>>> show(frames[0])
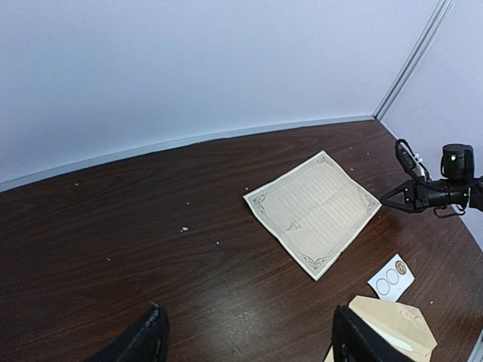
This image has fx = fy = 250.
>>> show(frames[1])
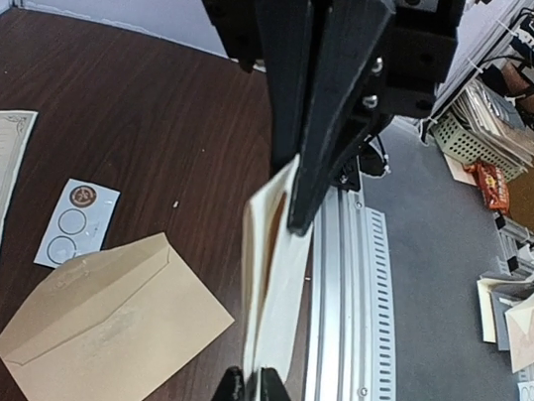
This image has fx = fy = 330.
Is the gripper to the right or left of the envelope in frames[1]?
right
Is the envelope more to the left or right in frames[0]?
right
